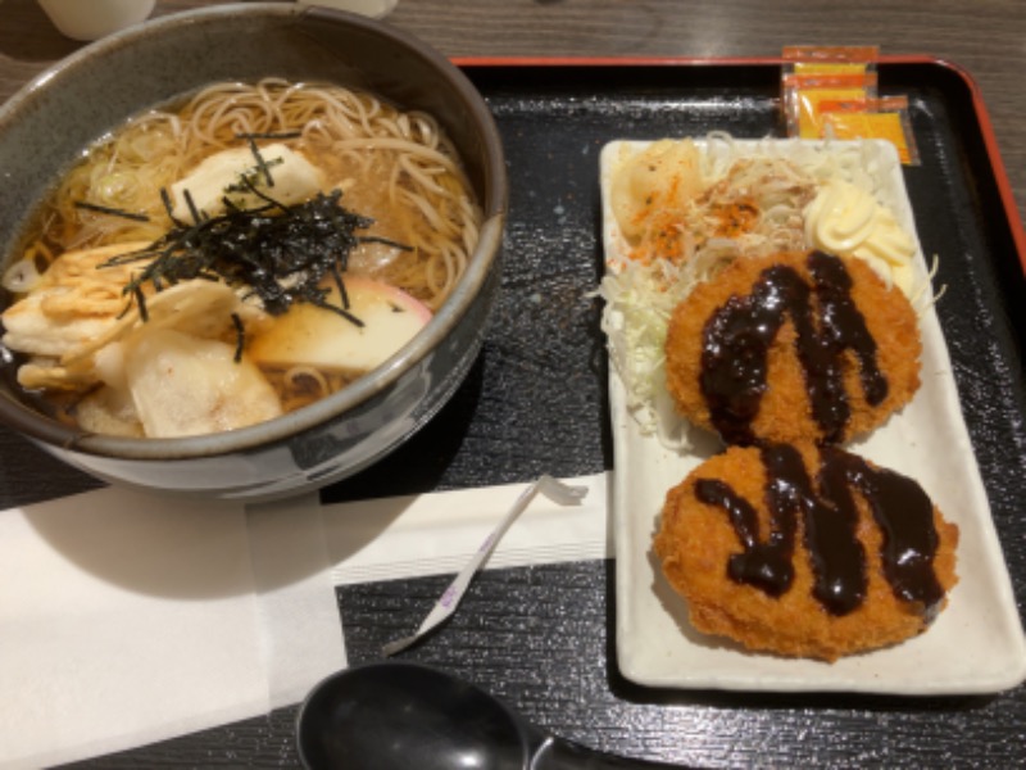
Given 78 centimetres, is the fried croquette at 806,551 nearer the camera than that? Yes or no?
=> Yes.
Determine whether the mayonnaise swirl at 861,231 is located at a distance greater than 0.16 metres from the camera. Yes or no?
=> Yes.
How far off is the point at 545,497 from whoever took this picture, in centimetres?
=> Approx. 33.5 centimetres.
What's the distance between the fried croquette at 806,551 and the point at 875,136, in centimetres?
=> Approx. 18.4 centimetres.
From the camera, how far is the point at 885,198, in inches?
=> Approx. 15.7 inches.
